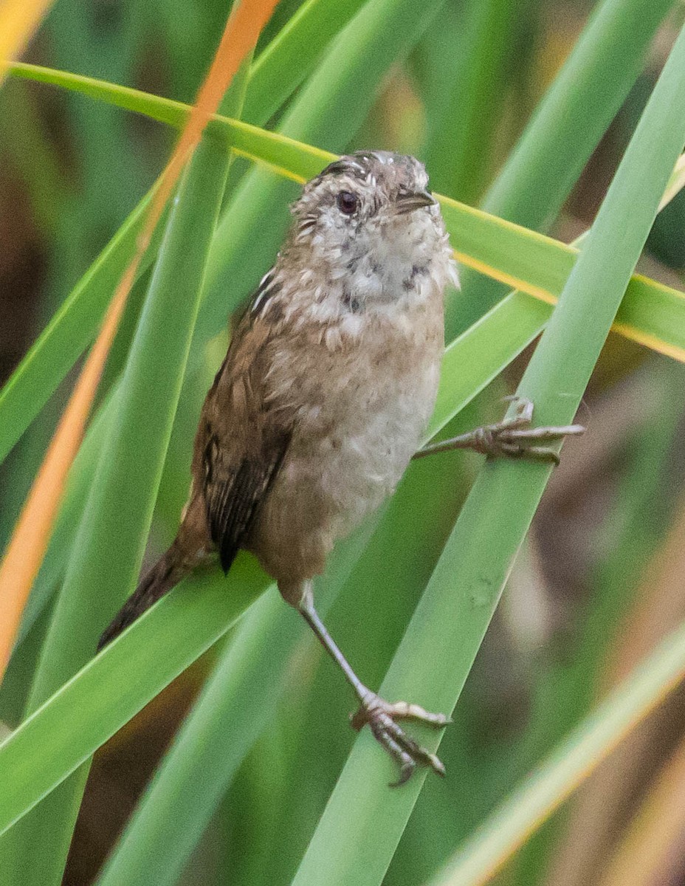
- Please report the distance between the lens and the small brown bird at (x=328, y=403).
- Around 0.244 m.
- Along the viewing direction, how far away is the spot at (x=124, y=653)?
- Maybe 0.212 m.
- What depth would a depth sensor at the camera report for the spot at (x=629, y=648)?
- Somewhere near 0.283 m.
